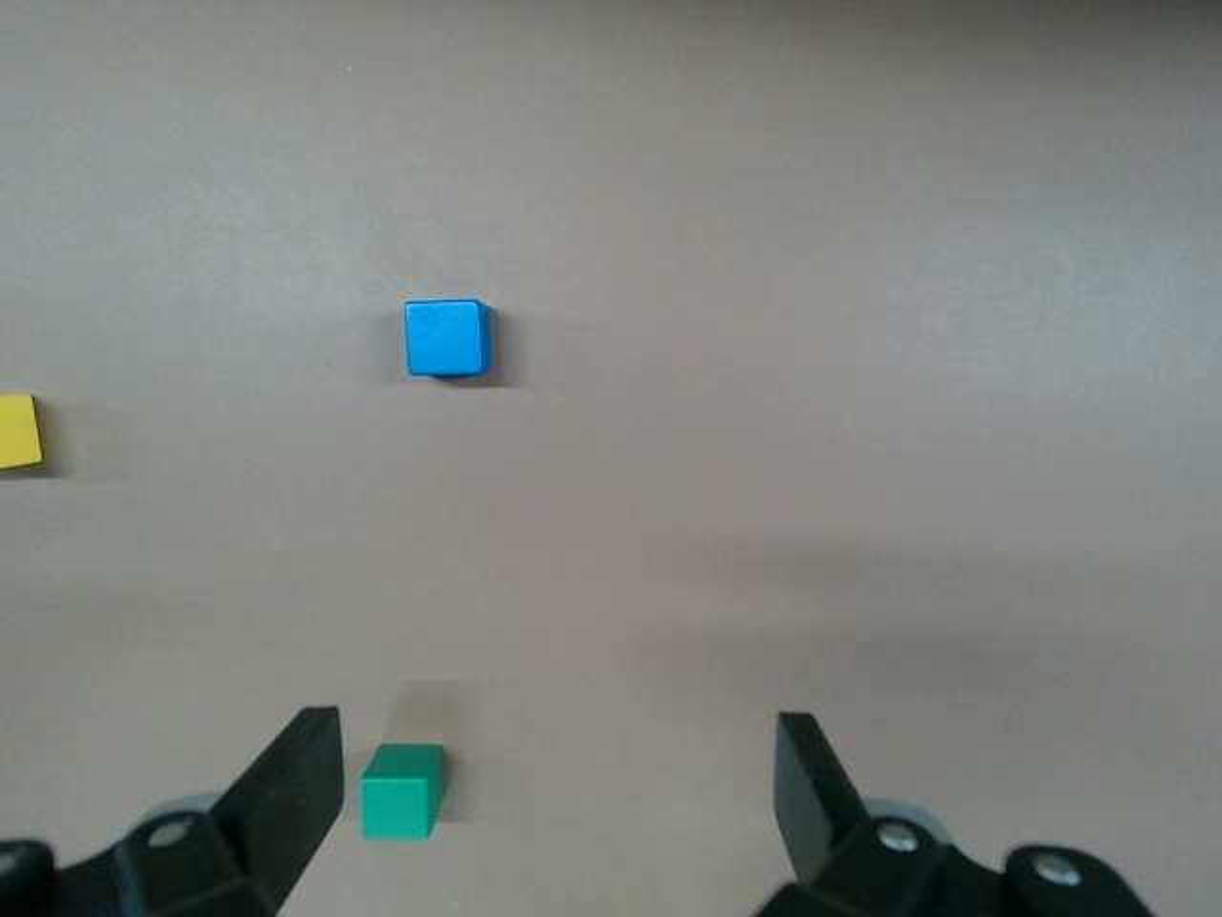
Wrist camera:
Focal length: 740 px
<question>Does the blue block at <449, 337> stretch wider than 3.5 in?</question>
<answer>No</answer>
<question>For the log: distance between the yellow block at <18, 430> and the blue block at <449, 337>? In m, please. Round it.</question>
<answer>~0.32 m</answer>
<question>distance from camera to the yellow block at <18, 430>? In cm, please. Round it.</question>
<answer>52 cm, roughly.</answer>
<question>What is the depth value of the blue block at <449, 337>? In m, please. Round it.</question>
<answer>Its depth is about 0.49 m.</answer>
